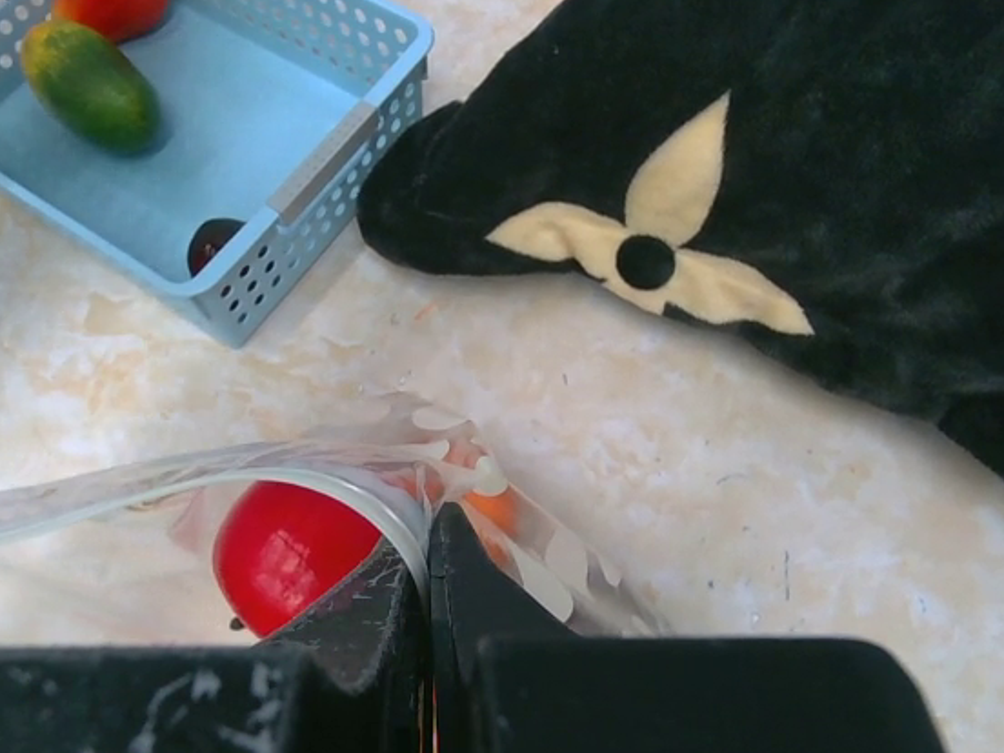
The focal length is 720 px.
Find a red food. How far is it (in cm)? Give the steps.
Pixel: (120, 8)
Edges: (53, 10), (166, 10)
Size in pixels = 166 - 53 = 113 px
Real size ~ 7.1 cm
Distance from the camera = focal length * real size / size in pixels = 720 * 7.1 / 113 = 45.2 cm
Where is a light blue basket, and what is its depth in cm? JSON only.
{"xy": [288, 77], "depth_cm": 48.6}
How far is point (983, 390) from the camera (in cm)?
31.4
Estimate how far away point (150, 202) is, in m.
0.455
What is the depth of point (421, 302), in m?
0.423
